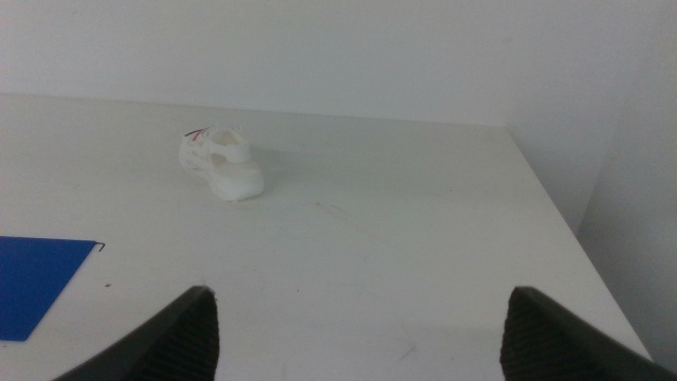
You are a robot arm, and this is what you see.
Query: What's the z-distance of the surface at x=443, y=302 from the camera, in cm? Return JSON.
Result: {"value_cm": 34}
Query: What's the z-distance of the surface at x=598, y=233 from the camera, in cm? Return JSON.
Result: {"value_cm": 65}
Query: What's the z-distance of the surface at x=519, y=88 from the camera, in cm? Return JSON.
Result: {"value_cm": 61}
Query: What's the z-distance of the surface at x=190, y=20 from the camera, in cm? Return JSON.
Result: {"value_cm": 58}
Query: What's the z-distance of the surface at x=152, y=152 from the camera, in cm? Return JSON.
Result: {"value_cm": 52}
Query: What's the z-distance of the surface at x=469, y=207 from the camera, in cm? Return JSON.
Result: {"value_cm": 46}
